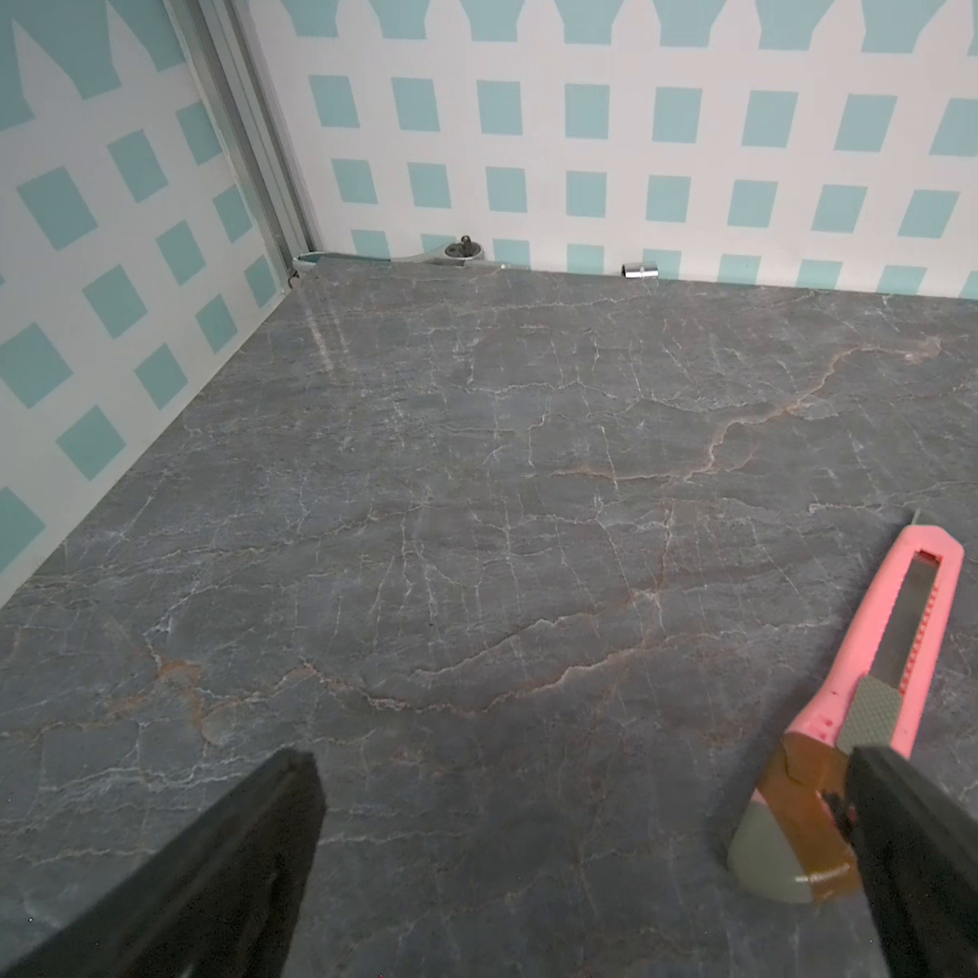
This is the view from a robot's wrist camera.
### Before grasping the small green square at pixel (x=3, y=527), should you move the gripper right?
no

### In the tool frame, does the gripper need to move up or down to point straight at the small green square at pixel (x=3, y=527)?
down

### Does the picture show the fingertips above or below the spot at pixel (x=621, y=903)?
above

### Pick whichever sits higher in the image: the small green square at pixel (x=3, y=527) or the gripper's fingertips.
the small green square at pixel (x=3, y=527)

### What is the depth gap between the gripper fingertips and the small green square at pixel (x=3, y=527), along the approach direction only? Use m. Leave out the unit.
0.167

